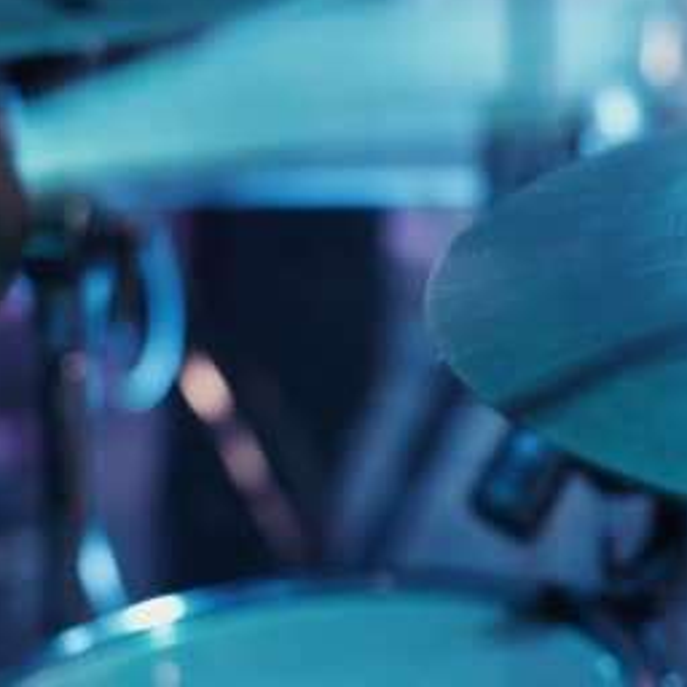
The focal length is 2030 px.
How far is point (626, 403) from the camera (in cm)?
78.4
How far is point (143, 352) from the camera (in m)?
1.58
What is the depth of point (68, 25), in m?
1.10
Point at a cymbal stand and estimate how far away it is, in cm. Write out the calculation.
Pixel: (63, 398)
Opposite edges: (52, 634), (68, 199)
Apparent size = √((68 - 52)² + (634 - 199)²) = 435 px
Actual size ≈ 26.0 cm
Depth = focal length · actual size / apparent size = 2030 · 26.0 / 435 = 121.3 cm
